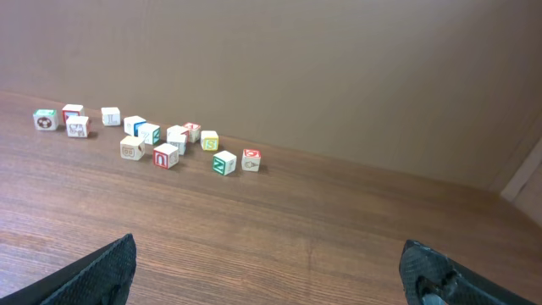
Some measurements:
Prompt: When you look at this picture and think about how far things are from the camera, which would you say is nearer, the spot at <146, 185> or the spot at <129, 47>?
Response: The spot at <146, 185>

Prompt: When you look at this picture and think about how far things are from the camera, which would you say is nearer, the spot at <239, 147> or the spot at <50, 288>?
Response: The spot at <50, 288>

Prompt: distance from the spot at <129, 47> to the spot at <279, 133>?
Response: About 36.3cm

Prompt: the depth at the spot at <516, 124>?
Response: About 57.0cm

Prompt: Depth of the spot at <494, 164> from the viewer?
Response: About 61.1cm

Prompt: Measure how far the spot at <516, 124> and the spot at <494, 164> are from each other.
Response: About 9.7cm

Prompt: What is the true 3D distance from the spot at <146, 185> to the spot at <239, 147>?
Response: About 22.1cm

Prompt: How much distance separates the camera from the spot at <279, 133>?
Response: About 62.1cm

